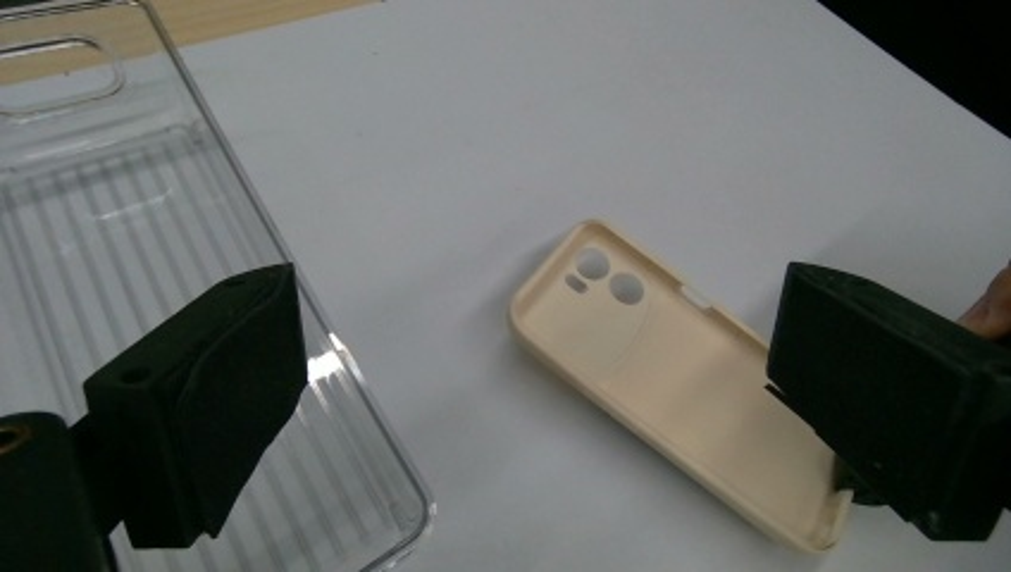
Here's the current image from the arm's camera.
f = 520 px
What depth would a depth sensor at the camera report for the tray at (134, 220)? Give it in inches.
9.8
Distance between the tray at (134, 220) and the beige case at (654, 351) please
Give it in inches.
10.4
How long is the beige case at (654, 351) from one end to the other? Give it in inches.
7.2
